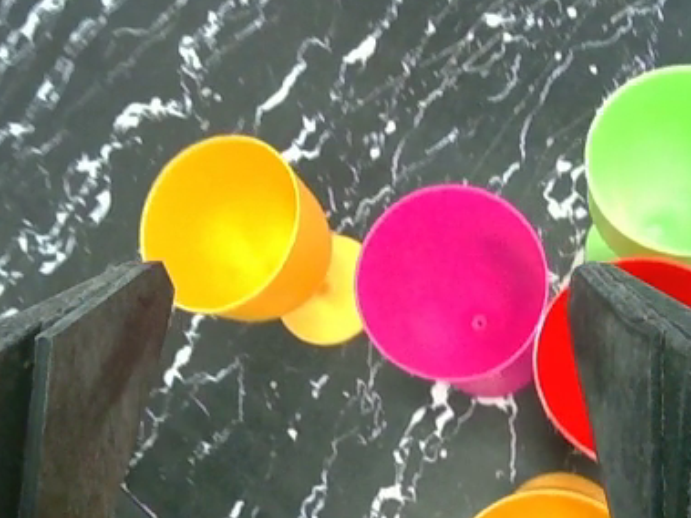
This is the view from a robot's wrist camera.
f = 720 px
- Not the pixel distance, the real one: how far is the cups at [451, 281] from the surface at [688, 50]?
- roughly 24.4 cm
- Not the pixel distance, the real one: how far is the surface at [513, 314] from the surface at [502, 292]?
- roughly 1.3 cm
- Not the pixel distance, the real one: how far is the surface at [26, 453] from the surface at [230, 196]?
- roughly 29.0 cm
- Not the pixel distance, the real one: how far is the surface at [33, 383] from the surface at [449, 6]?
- roughly 47.6 cm
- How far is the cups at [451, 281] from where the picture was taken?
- Roughly 37.8 cm from the viewpoint.
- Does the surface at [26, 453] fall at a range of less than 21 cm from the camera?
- Yes
